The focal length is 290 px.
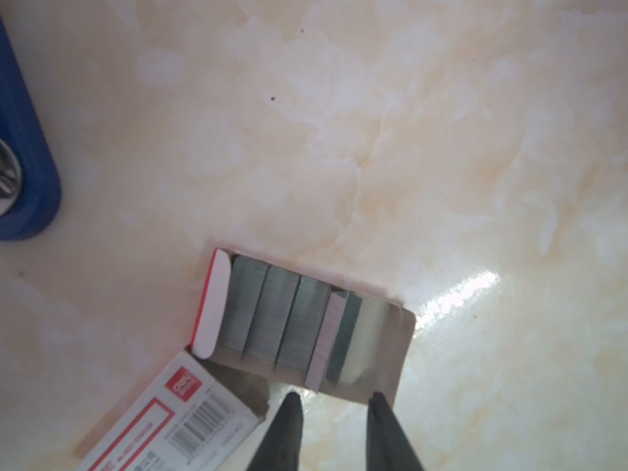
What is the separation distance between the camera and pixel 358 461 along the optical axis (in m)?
0.126

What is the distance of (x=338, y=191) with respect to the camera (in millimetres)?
117

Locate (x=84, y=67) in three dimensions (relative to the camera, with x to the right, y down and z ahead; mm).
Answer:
(-82, -57, 113)

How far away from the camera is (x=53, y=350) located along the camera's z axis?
0.395 feet

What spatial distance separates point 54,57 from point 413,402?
18.7 cm

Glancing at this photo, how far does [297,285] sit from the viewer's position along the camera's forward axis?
0.113 meters

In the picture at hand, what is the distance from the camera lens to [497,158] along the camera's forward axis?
0.384 feet

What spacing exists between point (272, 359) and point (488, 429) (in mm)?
103

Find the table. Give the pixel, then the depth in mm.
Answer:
(423, 118), 115 mm

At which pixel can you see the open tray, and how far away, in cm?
(399,343), 11.7 cm

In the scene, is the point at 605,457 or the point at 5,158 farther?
the point at 605,457

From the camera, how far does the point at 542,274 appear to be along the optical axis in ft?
0.396

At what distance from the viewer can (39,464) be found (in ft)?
0.405

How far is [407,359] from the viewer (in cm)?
12.3

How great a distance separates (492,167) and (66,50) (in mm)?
166

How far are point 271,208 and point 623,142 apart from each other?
152 mm

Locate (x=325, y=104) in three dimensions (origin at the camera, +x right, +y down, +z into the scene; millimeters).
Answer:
(5, -47, 115)

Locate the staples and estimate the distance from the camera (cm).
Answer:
(279, 316), 11.3 cm

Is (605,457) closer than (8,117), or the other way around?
(8,117)
